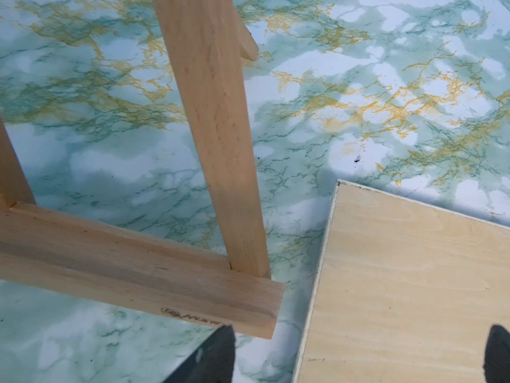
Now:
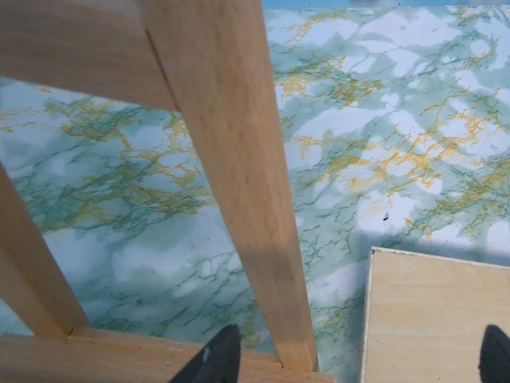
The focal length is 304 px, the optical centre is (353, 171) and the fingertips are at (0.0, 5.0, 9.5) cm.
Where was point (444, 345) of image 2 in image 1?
[398, 278]
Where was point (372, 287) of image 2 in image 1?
[333, 215]
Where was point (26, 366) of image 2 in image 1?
out of view
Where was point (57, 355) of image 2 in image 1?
out of view
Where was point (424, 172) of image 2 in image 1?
[400, 123]
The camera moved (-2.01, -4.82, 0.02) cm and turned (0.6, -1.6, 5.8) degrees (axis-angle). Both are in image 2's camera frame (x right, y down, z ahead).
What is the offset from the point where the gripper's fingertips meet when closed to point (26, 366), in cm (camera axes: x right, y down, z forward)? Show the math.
In image 1: out of view, so can't triangulate
Depth: about 16.4 cm
Right of the camera: about -17.7 cm
Down from the camera: about 9.9 cm
Offset = (right, down, depth) - fingertips = (-17.7, 9.9, 16.4) - (0.0, 5.0, 9.5) = (-17.7, 4.9, 6.9) cm
If I closed now, would that point be between the fingertips? no
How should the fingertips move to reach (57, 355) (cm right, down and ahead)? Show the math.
In image 1: out of view, so can't triangulate
Depth: about 16.9 cm
Right of the camera: about -16.5 cm
Down from the camera: about 9.6 cm
Offset = (right, down, depth) - fingertips = (-16.5, 9.6, 16.9) - (0.0, 5.0, 9.5) = (-16.5, 4.6, 7.4) cm
If I closed now, would that point be between the fingertips? no
